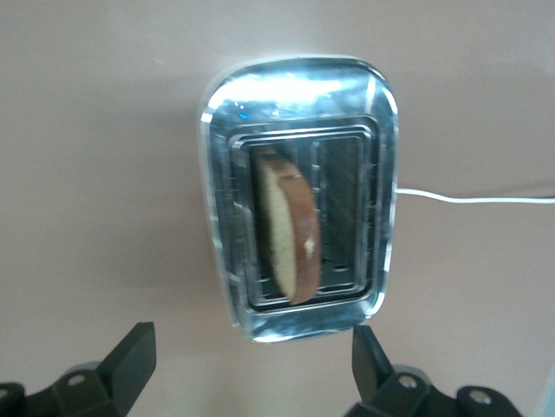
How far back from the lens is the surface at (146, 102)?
399 mm.
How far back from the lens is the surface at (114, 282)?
479 mm.
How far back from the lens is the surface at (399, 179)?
477 mm.
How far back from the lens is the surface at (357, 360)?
141 mm.
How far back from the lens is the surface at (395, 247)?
518 mm.
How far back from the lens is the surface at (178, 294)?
499 mm.
